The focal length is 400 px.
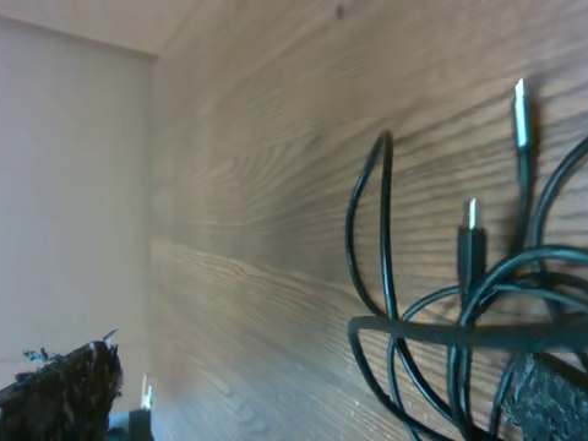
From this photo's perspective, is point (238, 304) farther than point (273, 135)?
Yes

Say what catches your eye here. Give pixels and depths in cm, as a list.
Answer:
- plain beige wall (43, 184): 81.2 cm

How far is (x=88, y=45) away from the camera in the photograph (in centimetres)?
85.0

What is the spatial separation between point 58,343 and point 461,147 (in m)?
0.867

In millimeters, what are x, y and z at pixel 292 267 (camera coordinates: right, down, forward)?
(-1, 43, 366)

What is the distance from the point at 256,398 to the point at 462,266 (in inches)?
12.40

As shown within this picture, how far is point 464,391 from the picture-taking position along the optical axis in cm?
20.6

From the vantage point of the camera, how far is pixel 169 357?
74.5cm

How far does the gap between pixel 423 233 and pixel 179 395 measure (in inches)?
24.04

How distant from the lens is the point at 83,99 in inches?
33.30

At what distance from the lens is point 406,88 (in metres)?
0.245

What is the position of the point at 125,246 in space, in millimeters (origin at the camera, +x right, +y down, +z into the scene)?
(-361, 57, 882)

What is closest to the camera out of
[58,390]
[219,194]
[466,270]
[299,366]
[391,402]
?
[58,390]

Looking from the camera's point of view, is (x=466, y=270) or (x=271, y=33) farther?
(x=271, y=33)

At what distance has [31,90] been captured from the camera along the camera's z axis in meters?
0.805

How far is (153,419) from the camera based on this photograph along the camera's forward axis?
0.865m

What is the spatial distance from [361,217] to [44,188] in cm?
75.6

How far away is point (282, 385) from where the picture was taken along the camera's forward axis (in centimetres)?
38.3
